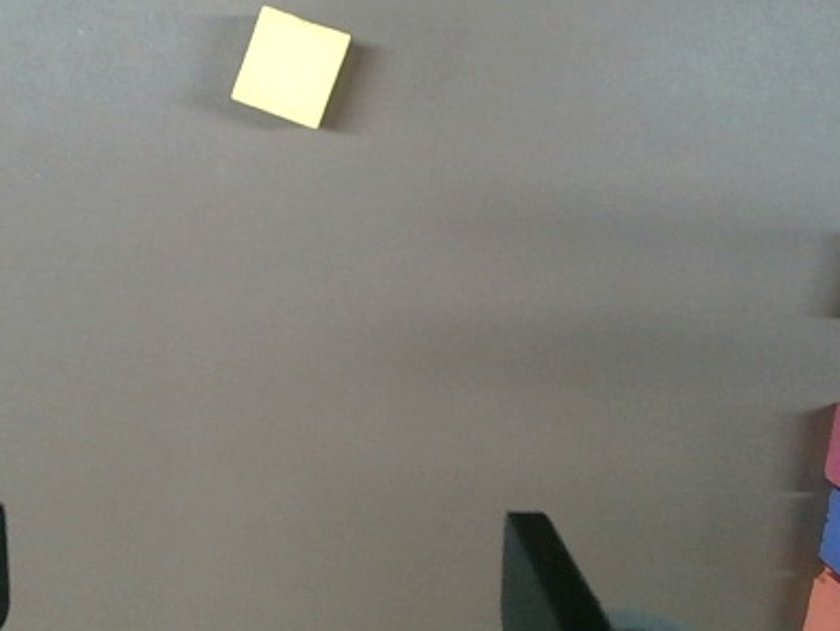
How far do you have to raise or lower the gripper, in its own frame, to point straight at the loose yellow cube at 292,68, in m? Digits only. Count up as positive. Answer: 0.136
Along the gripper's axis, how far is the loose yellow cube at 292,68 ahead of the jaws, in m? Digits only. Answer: 0.386
